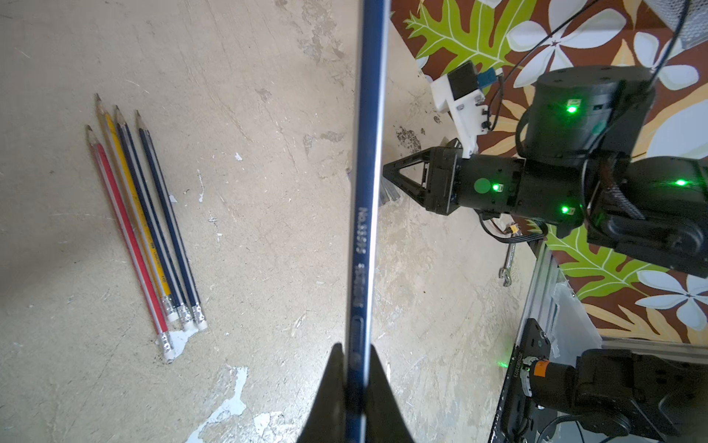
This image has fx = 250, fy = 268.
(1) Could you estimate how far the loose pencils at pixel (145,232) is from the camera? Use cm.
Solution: ~20.2 cm
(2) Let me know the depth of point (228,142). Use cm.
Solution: ~25.8 cm
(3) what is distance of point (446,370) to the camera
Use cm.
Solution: ~33.8 cm
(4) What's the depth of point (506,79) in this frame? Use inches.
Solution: ~18.6 in
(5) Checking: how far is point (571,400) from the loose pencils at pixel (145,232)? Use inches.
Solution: ~21.7 in
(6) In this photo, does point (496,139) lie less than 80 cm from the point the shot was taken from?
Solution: yep
